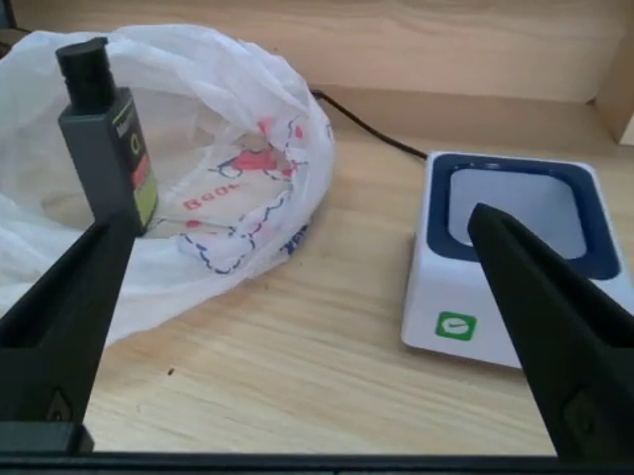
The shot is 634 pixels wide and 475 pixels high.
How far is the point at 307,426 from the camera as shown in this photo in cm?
21.5

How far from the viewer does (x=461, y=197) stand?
10.00 inches

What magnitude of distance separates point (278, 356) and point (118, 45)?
0.966ft

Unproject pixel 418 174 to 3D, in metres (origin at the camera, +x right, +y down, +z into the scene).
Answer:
(0.088, -0.055, 0.394)

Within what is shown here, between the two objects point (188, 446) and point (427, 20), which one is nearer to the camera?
point (188, 446)

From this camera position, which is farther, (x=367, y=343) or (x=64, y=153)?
(x=64, y=153)

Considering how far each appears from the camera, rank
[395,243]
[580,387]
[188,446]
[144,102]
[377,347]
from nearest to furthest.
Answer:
[580,387]
[188,446]
[377,347]
[395,243]
[144,102]

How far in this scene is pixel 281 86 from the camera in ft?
1.273

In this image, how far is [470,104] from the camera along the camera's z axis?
0.509 metres

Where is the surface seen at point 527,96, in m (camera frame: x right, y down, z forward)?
(0.239, -0.161, 0.518)

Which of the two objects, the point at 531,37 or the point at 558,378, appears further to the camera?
the point at 531,37

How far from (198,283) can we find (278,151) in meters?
0.192

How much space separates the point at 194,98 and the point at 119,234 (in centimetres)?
34.9

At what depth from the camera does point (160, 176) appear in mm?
392

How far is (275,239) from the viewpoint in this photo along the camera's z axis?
27.4 cm

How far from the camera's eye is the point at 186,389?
228mm

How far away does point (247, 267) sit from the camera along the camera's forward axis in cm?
26.3

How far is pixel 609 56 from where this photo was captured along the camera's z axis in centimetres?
46.8

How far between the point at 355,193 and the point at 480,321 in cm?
17.4

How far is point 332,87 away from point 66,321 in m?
0.532

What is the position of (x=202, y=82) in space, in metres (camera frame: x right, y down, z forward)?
(-0.110, -0.148, 0.403)

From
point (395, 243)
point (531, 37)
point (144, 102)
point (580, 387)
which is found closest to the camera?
point (580, 387)

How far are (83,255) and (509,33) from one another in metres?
0.519
